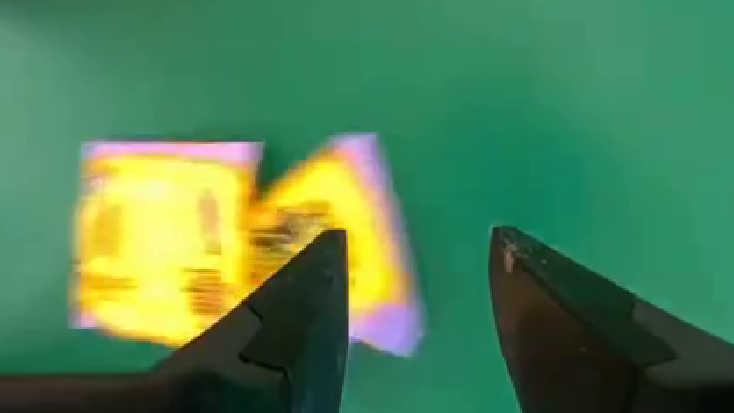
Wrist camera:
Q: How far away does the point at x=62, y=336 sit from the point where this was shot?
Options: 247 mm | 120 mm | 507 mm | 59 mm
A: 247 mm
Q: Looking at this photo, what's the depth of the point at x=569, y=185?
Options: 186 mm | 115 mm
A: 186 mm
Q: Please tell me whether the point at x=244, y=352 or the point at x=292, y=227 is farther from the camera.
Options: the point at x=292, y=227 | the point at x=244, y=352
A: the point at x=292, y=227
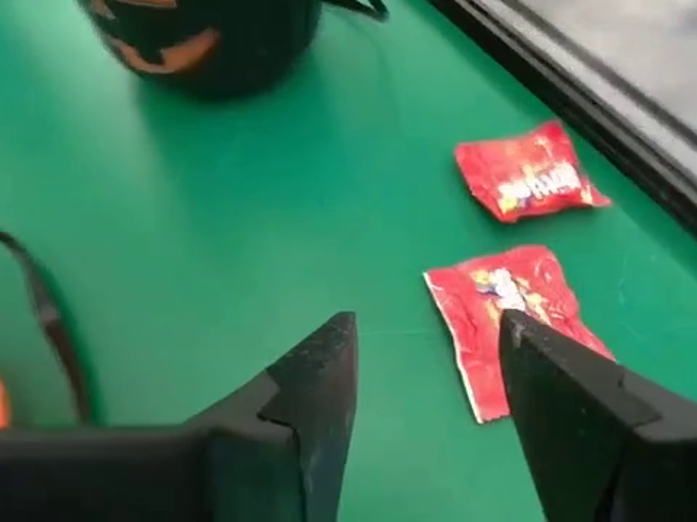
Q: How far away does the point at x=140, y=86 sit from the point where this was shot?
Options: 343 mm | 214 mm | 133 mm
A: 343 mm
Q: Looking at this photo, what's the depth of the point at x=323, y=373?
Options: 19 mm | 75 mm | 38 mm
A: 75 mm
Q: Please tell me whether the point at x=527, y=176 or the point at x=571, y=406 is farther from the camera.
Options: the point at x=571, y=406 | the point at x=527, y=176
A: the point at x=527, y=176
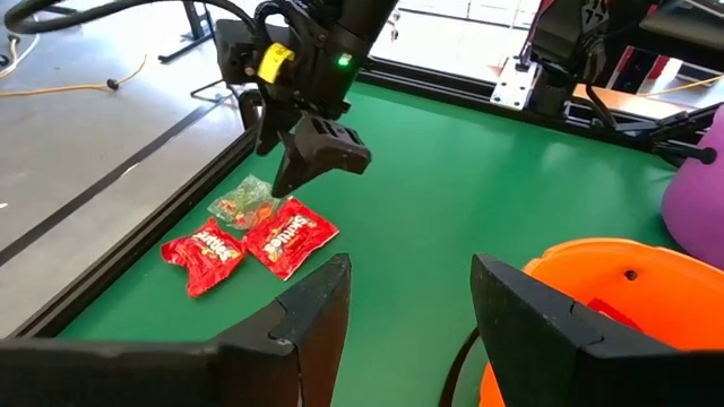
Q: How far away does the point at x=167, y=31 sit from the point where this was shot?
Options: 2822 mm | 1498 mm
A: 2822 mm
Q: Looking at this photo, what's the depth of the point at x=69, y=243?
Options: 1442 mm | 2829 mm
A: 1442 mm
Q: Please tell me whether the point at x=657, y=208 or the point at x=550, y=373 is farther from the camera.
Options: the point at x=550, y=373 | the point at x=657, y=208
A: the point at x=657, y=208
